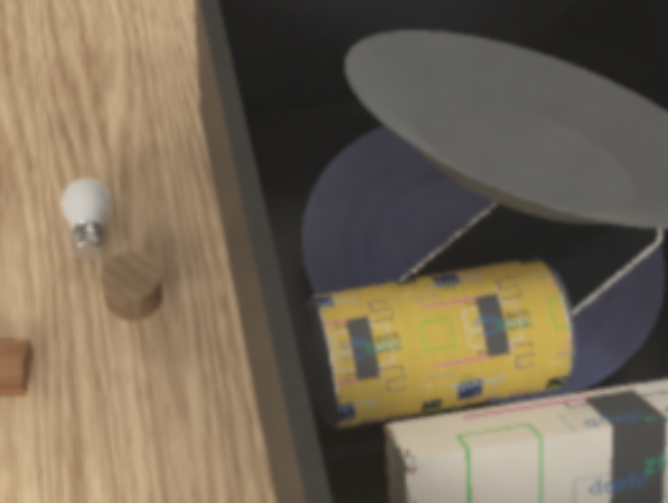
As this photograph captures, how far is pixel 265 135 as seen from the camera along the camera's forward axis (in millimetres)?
664

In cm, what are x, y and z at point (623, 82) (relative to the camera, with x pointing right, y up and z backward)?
(19.8, 11.5, -70.4)

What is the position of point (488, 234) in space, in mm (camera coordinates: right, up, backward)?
(85, 9, -554)

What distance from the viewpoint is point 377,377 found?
0.459 meters

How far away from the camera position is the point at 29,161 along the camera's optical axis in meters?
0.640

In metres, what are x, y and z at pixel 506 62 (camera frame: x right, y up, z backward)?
(0.100, 0.110, -0.596)

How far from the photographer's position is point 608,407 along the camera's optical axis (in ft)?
1.543

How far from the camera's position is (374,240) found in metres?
0.613

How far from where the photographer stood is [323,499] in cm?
39.3

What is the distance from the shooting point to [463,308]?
18.50 inches

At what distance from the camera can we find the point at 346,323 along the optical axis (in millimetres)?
463

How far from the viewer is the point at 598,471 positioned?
18.02 inches
